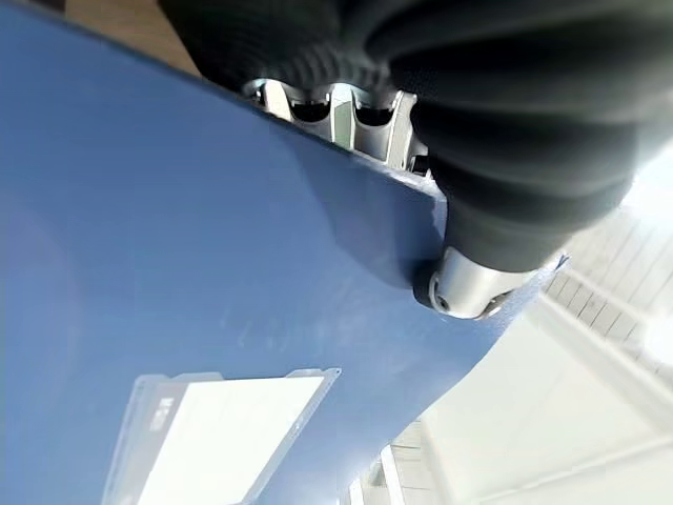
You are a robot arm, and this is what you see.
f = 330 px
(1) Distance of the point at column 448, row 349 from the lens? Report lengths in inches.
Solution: Approx. 6.3 inches.
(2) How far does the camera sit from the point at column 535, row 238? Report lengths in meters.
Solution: Approx. 0.069 meters.
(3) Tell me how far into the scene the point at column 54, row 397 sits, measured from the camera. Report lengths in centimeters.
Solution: Approx. 8.3 centimeters.
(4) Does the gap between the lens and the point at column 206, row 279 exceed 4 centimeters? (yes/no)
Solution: Yes.
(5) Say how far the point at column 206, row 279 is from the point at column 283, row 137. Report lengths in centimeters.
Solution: Approx. 3.9 centimeters.
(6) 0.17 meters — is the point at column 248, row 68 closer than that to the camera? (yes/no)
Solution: Yes.
